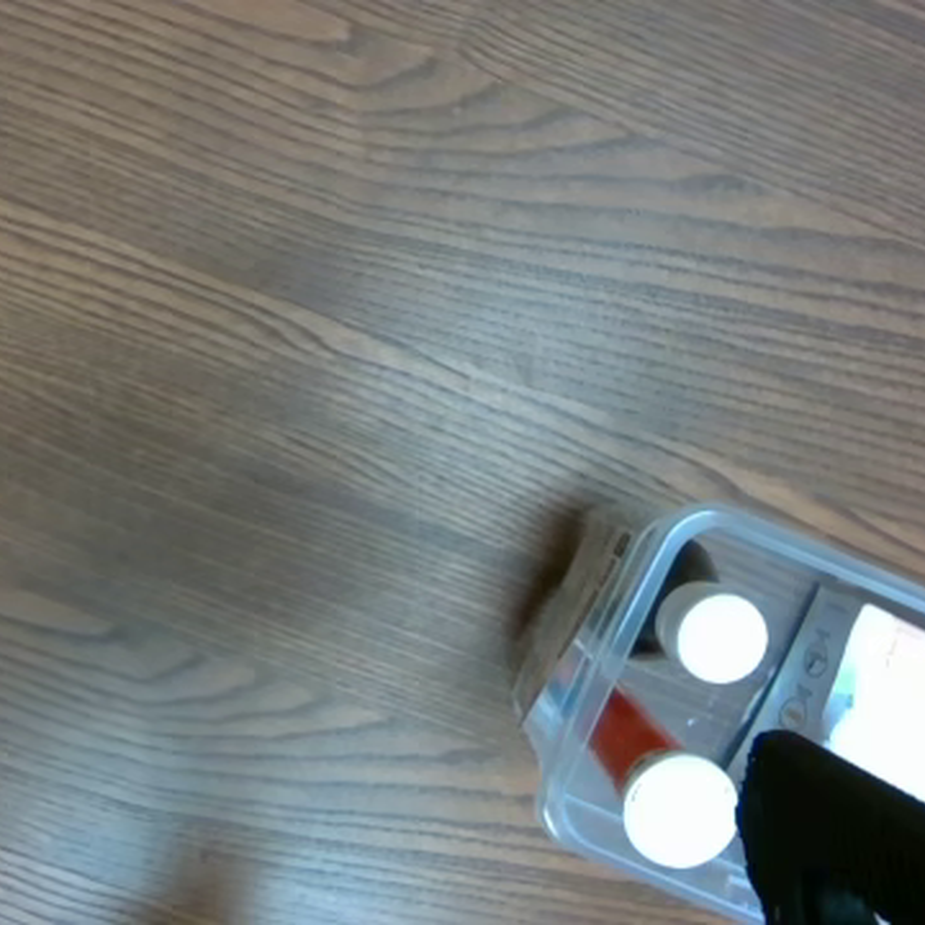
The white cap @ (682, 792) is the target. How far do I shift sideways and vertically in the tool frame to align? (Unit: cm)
right by 10.1 cm; down by 12.2 cm
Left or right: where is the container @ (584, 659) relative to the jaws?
right
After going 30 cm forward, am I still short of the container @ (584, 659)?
no
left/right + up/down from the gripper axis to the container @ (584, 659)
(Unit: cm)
right by 8.6 cm; down by 11.8 cm
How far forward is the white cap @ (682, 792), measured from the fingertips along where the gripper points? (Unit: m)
0.107 m
